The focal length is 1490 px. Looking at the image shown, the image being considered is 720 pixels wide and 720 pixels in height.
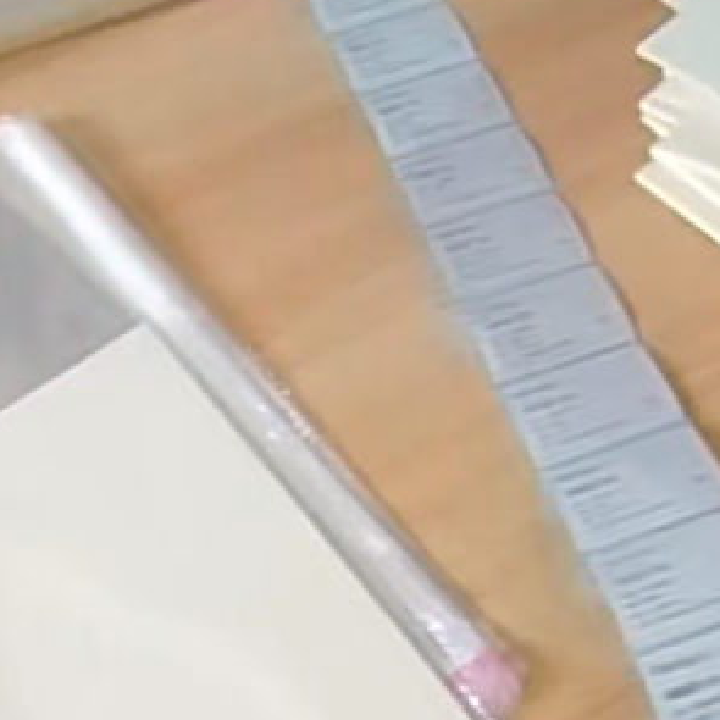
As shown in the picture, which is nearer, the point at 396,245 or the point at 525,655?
the point at 525,655

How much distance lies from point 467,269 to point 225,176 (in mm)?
113

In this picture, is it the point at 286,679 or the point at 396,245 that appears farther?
the point at 396,245

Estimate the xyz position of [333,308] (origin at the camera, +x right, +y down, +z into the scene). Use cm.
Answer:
(-1.1, -2.0, 58.5)

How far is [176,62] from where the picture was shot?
0.667 meters

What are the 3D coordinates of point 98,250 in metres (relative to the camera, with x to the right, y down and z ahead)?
(-0.105, -0.044, 0.599)

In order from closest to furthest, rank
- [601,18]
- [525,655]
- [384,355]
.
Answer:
1. [525,655]
2. [384,355]
3. [601,18]

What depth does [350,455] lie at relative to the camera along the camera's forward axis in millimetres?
551

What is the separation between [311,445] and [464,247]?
0.107 metres

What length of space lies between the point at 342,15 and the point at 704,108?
202mm

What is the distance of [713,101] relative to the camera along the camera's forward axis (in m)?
0.533

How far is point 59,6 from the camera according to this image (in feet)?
2.302

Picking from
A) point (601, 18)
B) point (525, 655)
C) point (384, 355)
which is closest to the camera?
point (525, 655)

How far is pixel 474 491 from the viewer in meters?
0.533

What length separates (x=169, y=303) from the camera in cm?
58.3

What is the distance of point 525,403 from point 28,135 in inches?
9.63

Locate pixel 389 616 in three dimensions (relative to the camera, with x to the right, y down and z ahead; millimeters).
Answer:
(10, 88, 510)

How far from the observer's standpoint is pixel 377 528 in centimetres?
53.1

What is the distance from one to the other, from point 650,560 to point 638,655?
0.035 meters

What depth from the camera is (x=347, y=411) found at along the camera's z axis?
56.1 centimetres

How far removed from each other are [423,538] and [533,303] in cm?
10.7

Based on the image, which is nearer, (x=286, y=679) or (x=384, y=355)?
(x=286, y=679)

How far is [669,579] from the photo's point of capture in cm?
49.8
